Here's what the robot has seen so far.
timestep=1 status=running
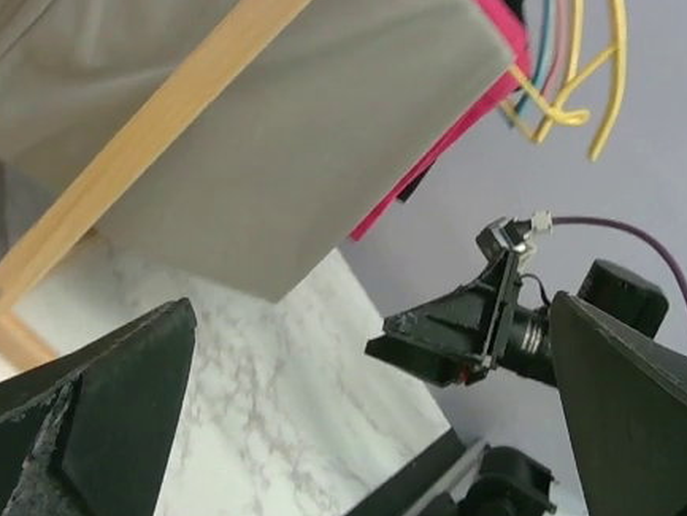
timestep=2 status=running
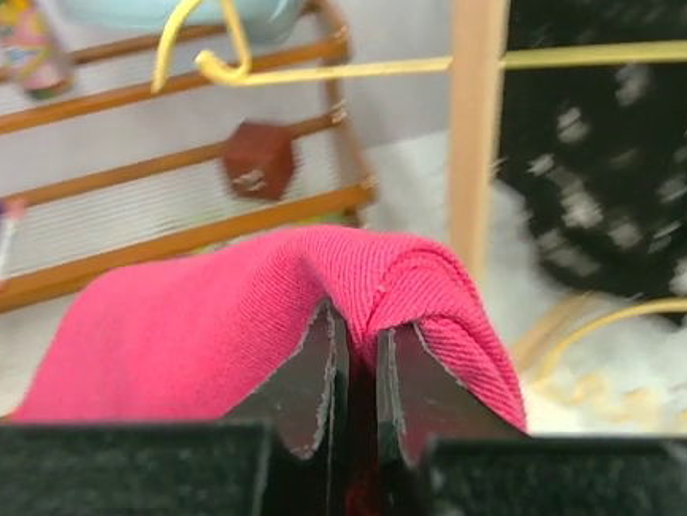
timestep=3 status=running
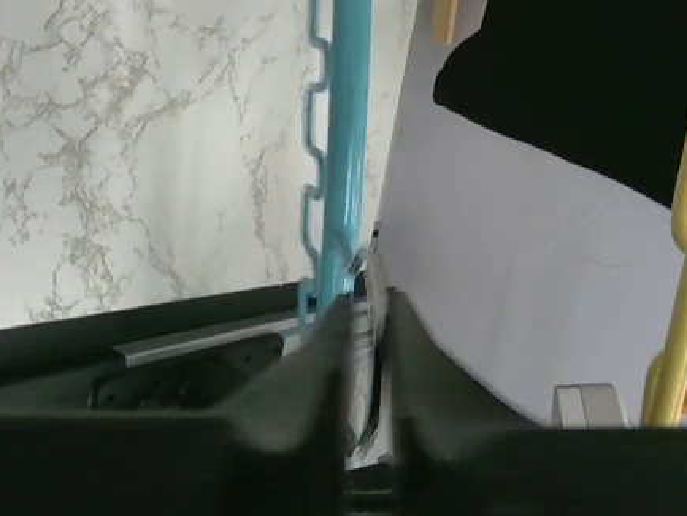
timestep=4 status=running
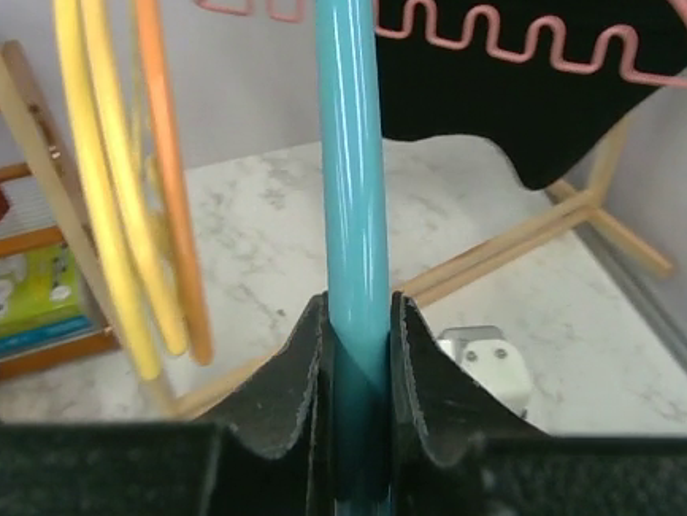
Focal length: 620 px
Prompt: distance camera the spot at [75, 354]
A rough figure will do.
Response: It's roughly 0.73 meters from the lens.

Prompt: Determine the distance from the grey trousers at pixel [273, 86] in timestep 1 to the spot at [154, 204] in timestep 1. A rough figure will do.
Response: About 0.11 meters.

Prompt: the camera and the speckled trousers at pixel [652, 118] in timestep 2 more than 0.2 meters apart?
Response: yes

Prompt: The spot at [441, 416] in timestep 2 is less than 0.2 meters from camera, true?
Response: yes

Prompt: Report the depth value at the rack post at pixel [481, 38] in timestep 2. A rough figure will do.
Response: Close to 0.28 meters.

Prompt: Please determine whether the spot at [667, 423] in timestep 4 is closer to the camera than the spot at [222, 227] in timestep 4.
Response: yes

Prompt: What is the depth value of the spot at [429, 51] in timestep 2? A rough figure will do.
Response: Roughly 0.81 meters.

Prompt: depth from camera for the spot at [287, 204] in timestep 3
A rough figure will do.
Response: Approximately 0.59 meters.

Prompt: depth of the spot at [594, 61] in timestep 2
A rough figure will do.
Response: Its depth is about 0.40 meters.

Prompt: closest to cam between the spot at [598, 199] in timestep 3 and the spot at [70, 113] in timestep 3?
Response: Closer: the spot at [70, 113] in timestep 3

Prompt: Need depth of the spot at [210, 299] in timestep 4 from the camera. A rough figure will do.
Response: It's about 0.79 meters away.

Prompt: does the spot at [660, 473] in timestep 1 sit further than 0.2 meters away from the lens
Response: no

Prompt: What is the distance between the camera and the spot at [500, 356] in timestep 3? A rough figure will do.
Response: Close to 0.72 meters.

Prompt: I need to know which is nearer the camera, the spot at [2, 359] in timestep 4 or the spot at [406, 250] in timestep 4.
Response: The spot at [2, 359] in timestep 4, by the look of it.

